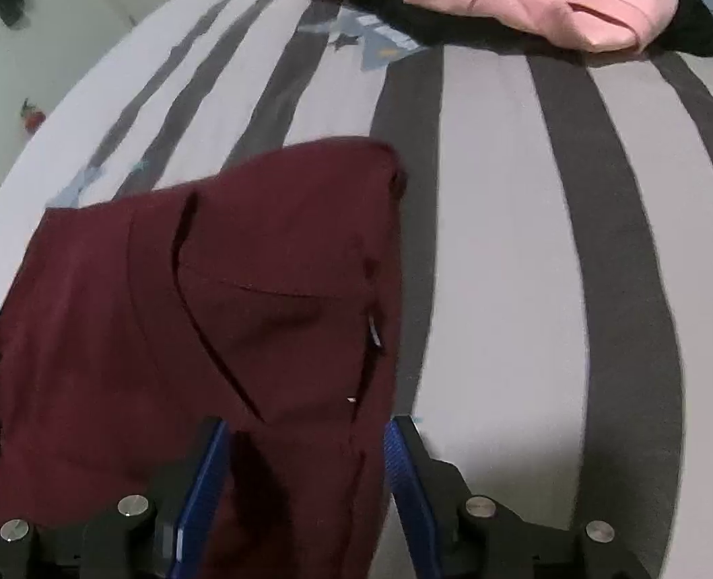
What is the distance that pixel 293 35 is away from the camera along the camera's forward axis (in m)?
0.354

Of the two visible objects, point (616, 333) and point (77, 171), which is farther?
point (77, 171)

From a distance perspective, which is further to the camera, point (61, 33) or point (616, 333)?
point (61, 33)

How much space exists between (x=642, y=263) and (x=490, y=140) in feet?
0.340

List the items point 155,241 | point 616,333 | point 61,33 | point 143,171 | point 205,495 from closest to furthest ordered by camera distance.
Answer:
point 205,495 < point 616,333 < point 155,241 < point 143,171 < point 61,33

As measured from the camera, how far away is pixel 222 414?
5.82 inches

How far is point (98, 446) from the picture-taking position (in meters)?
0.149

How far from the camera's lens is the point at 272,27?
15.10 inches

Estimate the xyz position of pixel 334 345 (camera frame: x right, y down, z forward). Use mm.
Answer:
(-8, 21, 153)

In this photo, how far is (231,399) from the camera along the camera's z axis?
5.89 inches

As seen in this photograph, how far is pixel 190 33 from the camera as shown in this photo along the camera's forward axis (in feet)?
1.541

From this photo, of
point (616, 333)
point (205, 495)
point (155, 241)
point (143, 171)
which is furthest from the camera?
point (143, 171)

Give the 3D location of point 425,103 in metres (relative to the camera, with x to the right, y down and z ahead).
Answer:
(0.045, -0.116, 0.239)

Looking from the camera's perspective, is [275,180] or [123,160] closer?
[275,180]

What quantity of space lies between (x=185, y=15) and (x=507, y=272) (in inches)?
27.86

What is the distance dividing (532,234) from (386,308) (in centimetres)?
7.5

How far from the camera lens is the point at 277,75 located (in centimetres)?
30.9

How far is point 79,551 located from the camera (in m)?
0.056

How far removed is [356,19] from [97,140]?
296mm

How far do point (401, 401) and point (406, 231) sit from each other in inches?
3.12

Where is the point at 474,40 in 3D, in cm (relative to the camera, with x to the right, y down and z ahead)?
(9.8, -19.6, 27.4)

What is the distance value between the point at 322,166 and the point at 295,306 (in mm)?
79

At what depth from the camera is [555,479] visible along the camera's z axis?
0.390 feet
